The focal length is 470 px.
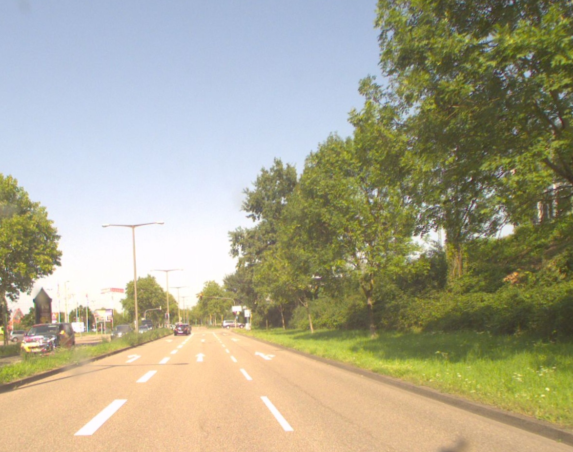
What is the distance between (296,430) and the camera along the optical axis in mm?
6256

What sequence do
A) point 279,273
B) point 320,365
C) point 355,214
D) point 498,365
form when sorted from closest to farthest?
point 498,365
point 320,365
point 355,214
point 279,273

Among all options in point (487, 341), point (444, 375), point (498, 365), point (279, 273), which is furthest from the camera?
point (279, 273)

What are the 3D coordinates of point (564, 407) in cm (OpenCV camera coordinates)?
(381, 254, 704)

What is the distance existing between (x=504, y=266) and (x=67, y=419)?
2459 centimetres

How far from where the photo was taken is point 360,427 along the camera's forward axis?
21.6 feet

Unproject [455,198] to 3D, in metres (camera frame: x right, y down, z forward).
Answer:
(4.23, -0.59, 13.73)

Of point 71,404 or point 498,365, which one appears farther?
point 498,365

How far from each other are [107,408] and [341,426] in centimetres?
425

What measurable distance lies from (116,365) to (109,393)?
7356 millimetres

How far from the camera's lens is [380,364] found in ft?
43.3

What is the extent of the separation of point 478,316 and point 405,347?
578cm

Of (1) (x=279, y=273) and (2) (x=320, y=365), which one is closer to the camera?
(2) (x=320, y=365)

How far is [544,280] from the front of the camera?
21.8 metres

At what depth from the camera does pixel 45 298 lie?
39.9 metres

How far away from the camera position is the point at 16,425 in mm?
6240

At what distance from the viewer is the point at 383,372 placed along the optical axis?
39.3ft

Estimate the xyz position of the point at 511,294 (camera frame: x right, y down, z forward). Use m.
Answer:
(8.73, 2.83, 20.62)

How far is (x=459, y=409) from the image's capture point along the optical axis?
7916mm

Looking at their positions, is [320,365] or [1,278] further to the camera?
[1,278]

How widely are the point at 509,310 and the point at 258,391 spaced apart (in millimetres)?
13454

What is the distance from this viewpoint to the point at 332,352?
56.7 ft

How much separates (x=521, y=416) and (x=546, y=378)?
3.26 metres
